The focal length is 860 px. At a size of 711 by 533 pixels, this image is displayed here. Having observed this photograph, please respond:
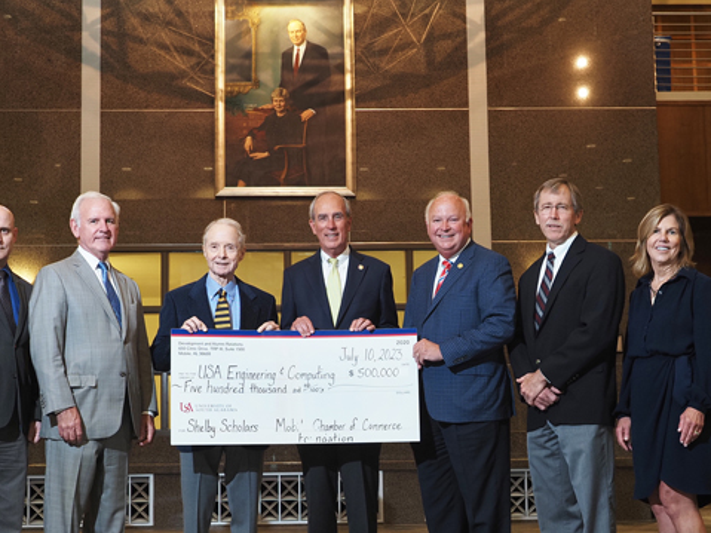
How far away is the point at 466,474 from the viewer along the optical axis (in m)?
3.72

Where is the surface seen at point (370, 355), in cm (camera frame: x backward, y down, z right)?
(-379, 39, 6)

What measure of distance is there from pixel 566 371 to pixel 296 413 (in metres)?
1.15

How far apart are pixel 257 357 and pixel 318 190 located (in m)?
3.92

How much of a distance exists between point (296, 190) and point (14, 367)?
13.7 ft

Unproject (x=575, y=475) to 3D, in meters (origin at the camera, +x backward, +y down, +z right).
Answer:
(-3.63, 0.86, 0.90)

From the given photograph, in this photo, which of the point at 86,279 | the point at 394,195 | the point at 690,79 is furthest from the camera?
the point at 690,79

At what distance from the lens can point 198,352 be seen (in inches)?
145

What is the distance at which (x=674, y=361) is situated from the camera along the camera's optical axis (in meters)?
3.66

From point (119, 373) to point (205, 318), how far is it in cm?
48

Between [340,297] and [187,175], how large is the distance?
381 centimetres

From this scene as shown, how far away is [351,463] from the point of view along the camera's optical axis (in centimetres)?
383

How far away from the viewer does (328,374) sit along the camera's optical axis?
379 cm

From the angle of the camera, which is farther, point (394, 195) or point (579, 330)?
point (394, 195)

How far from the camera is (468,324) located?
381 cm

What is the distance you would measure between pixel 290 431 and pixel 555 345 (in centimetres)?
119

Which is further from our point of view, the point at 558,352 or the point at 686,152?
the point at 686,152

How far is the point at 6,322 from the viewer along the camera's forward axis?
143 inches

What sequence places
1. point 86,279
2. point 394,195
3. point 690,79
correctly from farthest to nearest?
point 690,79
point 394,195
point 86,279

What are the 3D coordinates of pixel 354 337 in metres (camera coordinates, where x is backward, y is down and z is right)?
(-3.78, 0.31, -0.01)

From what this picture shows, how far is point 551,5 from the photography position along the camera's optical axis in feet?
25.9

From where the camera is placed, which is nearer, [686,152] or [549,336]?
[549,336]

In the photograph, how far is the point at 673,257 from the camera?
379 cm
